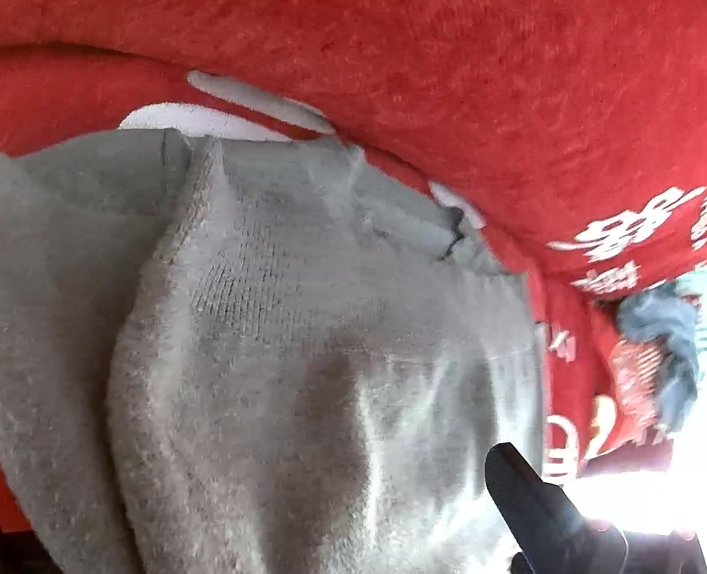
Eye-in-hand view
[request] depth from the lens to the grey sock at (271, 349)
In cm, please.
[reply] About 13.5 cm
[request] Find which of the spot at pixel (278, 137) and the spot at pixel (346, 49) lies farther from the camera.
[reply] The spot at pixel (278, 137)
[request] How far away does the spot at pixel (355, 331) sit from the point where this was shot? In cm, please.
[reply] About 16.6 cm
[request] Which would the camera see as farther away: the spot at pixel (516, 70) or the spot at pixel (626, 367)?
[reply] The spot at pixel (626, 367)
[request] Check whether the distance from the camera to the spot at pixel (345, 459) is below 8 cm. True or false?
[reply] False
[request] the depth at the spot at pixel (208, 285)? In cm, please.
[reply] About 12.1 cm
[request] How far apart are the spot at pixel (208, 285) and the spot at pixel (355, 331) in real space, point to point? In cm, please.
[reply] About 7.3 cm
